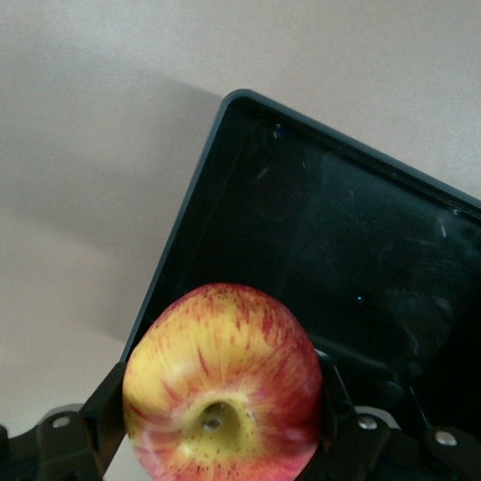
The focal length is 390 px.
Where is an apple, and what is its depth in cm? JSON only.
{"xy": [221, 383], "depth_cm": 11.9}
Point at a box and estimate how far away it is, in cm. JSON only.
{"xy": [347, 242], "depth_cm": 33.1}
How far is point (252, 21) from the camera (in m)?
0.287
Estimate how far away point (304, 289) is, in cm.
34.9
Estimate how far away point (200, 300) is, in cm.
13.6
